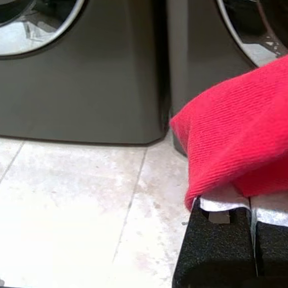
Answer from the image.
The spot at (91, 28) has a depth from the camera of 619 mm.
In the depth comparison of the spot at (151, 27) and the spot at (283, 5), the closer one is the spot at (283, 5).
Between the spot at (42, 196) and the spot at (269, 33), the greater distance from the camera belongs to the spot at (42, 196).
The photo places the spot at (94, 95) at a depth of 759 mm.
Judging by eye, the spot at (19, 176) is 889 mm from the camera.
